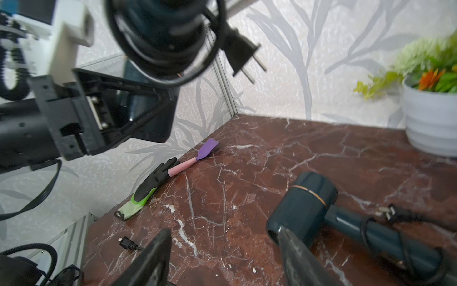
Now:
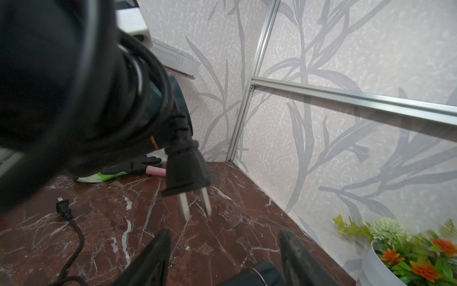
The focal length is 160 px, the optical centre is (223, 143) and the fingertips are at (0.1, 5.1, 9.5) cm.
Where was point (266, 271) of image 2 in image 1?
[305, 180]
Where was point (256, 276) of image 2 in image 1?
[298, 189]
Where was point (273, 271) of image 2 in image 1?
[311, 175]
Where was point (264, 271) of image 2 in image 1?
[303, 181]
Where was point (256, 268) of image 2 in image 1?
[296, 183]
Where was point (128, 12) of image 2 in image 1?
out of view
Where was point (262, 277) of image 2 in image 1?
[304, 187]
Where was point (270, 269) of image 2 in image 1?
[307, 176]
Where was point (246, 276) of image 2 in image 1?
[290, 195]
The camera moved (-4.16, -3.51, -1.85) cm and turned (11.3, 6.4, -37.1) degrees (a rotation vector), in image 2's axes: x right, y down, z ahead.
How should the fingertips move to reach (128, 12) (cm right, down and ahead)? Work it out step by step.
Match in image 1: out of view, so can't triangulate
Estimated depth ≈ 14.7 cm
Right of the camera ≈ -8.7 cm
Down from the camera ≈ -11.3 cm
From the fingertips = (right, down, depth) - fingertips = (-8.7, -11.3, 14.7) - (0.1, 5.1, 9.5) = (-8.8, -16.4, 5.2) cm
Would closing now pinch that exact spot? no
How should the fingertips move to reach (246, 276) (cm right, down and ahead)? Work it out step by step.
Match in image 1: (290, 195)
Lens distortion: small, but non-square pixels can throw off triangulation
Estimated depth ≈ 26.3 cm
Right of the camera ≈ 3.8 cm
Down from the camera ≈ 20.3 cm
From the fingertips = (right, down, depth) - fingertips = (3.8, 20.3, 26.3) - (0.1, 5.1, 9.5) = (3.7, 15.2, 16.8) cm
Would closing now pinch that exact spot? no
